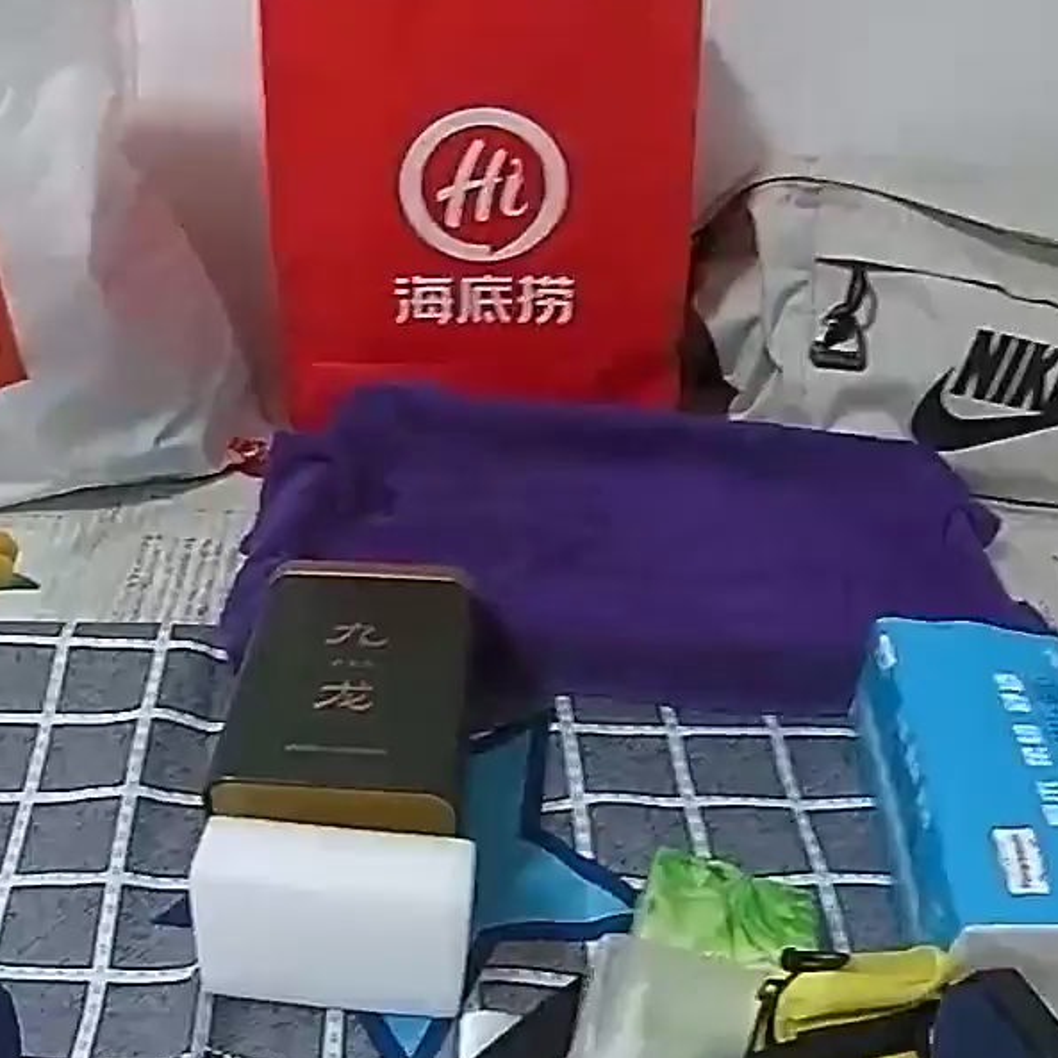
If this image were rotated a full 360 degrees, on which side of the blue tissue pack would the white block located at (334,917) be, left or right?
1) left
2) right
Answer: 1
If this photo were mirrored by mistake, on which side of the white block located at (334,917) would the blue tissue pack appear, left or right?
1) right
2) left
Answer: 2
